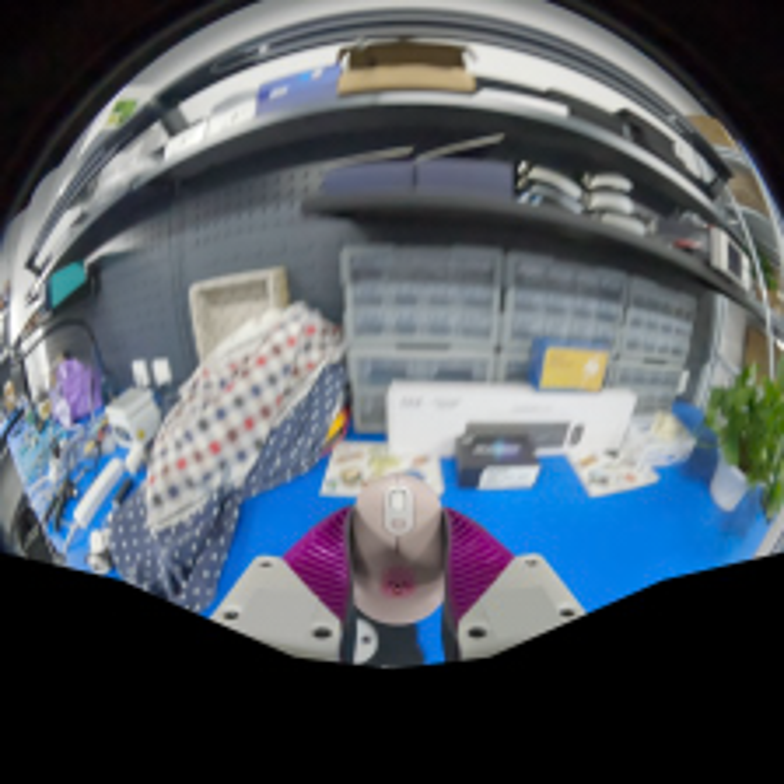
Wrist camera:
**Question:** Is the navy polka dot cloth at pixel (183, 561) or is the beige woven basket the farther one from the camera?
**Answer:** the beige woven basket

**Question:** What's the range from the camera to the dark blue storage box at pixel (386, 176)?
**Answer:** ~15.1 inches

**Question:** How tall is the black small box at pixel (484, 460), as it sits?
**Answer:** ~2.2 inches

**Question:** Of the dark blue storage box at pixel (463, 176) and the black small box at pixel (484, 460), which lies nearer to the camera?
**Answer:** the dark blue storage box

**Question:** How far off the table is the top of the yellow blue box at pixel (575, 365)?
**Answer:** ~9.2 inches

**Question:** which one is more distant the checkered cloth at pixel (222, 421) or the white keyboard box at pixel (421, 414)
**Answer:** the white keyboard box

